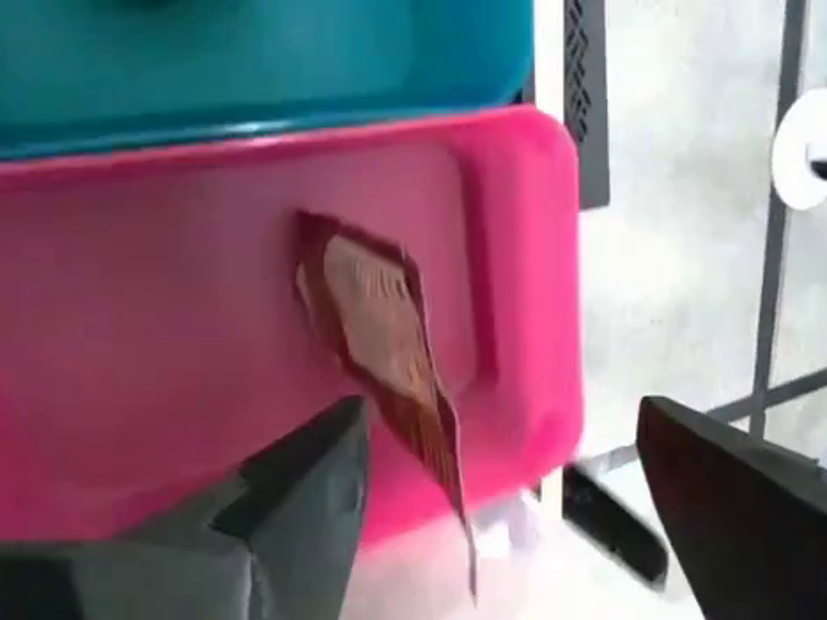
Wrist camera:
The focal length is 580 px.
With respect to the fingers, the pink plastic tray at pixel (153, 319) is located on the left.
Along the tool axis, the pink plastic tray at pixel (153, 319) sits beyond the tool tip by 8.5 centimeters.
